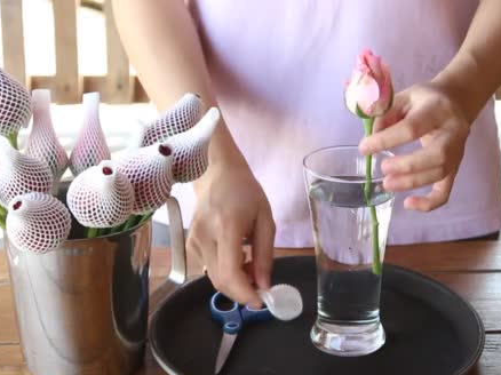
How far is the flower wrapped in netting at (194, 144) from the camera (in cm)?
63.7
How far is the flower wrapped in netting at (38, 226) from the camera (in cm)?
58.0
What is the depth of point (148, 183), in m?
0.615
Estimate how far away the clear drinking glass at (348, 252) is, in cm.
70.8
